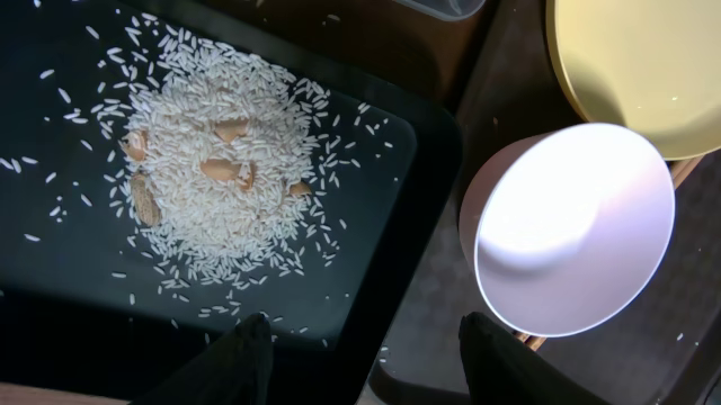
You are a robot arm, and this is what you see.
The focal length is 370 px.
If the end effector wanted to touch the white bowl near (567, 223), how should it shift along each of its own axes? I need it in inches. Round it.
5 inches to the right, then 2 inches down, then 5 inches forward
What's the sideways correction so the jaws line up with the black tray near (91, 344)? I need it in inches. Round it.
6 inches to the left
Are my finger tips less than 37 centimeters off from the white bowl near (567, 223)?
yes
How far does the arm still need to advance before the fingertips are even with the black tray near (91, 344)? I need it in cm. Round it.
7 centimeters
